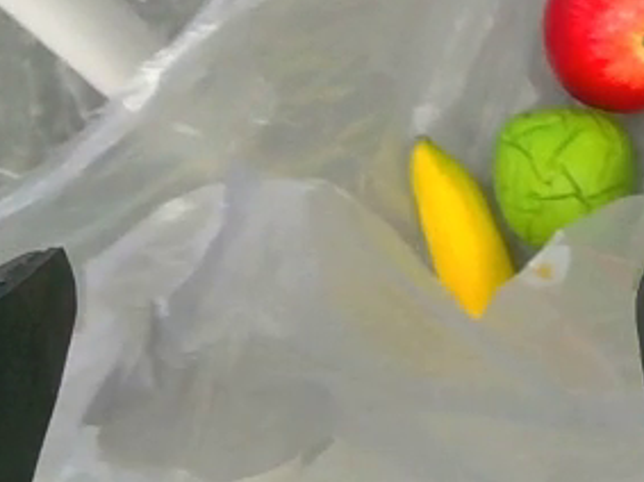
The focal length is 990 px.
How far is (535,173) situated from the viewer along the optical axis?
440mm

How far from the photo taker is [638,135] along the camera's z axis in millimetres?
441

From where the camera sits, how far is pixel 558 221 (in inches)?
17.20

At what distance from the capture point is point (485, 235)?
465 mm

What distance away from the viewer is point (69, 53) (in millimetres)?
279

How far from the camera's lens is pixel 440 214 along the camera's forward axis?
0.471m

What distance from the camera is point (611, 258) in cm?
36.5

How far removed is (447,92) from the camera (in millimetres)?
513

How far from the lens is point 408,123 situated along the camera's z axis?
20.11 inches
